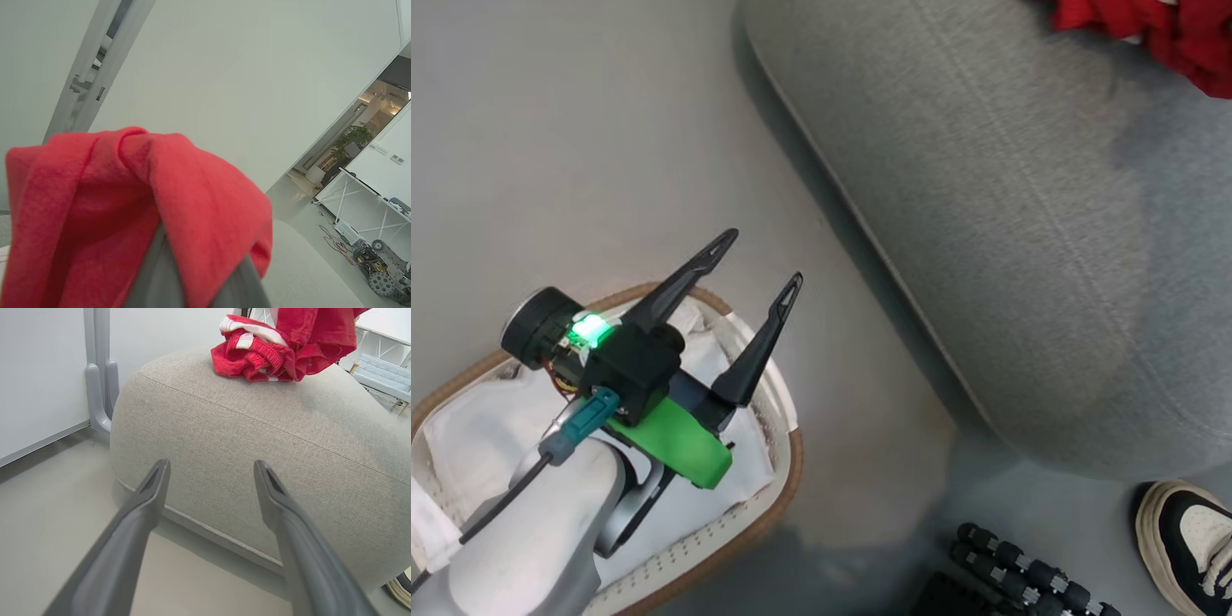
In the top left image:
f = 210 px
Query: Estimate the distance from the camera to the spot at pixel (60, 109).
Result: 44.3 cm.
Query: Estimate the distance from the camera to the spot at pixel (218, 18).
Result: 47.8 cm.
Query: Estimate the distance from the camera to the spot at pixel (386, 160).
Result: 312.0 cm.
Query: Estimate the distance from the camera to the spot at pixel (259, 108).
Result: 73.9 cm.
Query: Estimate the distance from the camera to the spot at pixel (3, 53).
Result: 33.4 cm.
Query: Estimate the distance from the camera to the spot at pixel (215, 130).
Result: 70.8 cm.
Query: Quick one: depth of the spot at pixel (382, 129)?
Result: 331.0 cm.
